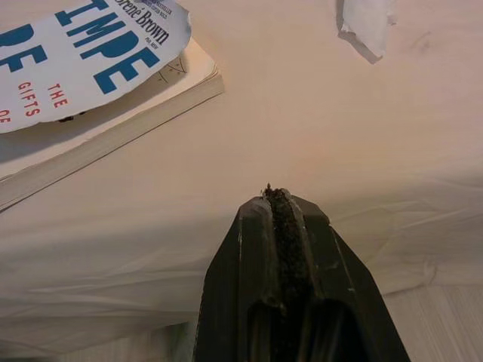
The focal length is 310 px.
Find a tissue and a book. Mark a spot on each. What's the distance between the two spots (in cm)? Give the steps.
Tissue: at (367, 19), depth ≈ 20.6 cm
Book: at (82, 45), depth ≈ 18.7 cm
Difference in the image plane ≈ 18.4 cm
Depth difference = 20.6 − 18.7 = 1.9 cm
Total distance = √(difference in the image plane² + depth difference²) = √(18.4² + 1.9²) = 18.5 cm
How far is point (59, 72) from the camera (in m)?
0.175
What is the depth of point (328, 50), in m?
0.197
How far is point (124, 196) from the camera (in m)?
0.163
